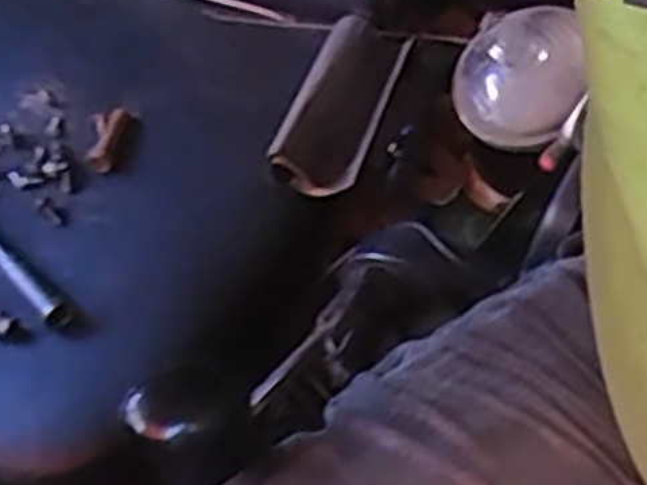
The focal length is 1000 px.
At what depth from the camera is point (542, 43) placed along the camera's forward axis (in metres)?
0.691

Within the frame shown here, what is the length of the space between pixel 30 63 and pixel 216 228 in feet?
0.730

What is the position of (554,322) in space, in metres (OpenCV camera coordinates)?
(0.104, 0.036, 0.445)

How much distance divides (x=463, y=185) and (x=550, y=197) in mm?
104

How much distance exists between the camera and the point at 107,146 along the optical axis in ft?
2.388

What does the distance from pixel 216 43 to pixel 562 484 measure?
1.631ft

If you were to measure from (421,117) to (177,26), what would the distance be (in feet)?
0.688

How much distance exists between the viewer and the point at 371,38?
749mm

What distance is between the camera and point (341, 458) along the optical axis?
0.400m

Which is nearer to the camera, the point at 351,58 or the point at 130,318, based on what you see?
the point at 130,318

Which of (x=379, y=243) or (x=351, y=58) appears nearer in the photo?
(x=379, y=243)

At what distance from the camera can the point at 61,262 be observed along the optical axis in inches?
26.37

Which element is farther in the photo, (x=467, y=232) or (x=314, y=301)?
(x=467, y=232)

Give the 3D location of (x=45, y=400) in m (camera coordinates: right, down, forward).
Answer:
(-0.165, 0.094, 0.613)

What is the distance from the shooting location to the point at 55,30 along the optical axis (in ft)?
2.670

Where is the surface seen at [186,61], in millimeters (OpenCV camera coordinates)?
(-104, -139, 775)

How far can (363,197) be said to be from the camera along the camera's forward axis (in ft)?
2.331

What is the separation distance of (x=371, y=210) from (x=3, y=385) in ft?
0.874

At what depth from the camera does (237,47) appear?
2.541 feet

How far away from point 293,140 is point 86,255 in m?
0.157

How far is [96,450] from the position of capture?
597mm
